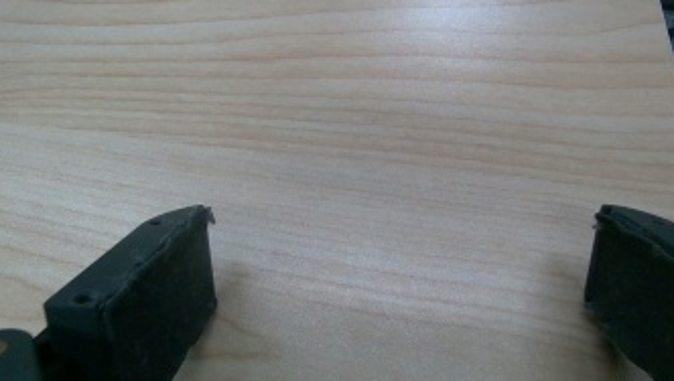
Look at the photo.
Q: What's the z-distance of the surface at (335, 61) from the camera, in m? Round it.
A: About 0.14 m.
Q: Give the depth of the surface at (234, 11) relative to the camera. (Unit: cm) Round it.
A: 15 cm from the camera.
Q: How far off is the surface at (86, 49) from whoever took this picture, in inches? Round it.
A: It's 6 in away.
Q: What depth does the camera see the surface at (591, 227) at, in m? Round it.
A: The camera is 0.11 m from the surface at (591, 227).
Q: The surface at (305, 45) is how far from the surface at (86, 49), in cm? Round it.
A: It comes to 7 cm.
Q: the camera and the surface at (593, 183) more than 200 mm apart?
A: No.
